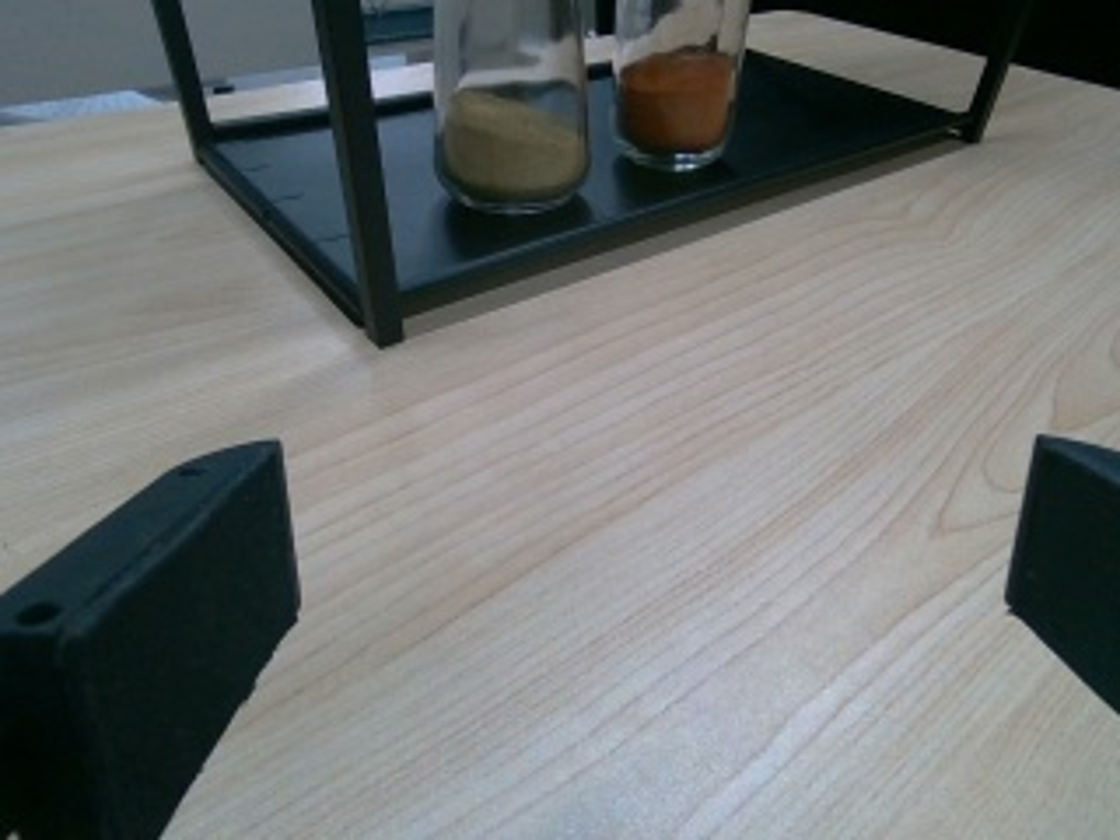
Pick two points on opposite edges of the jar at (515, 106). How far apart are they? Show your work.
Actual size ≈ 6.6 cm
Edge pixels: (435, 106), (586, 106)
Apparent size = 586 − 435 = 151 px
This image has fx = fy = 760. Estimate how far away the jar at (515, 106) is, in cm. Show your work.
Distance = focal length × actual size ÷ apparent size = 760 × 6.6 ÷ 151 = 33.2 cm
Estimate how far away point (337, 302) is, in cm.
31.5
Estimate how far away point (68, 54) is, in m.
1.312
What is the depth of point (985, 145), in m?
0.493
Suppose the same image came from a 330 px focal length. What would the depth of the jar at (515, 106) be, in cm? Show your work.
Distance = focal length × actual size ÷ apparent size = 330 × 6.6 ÷ 151 = 14.4 cm
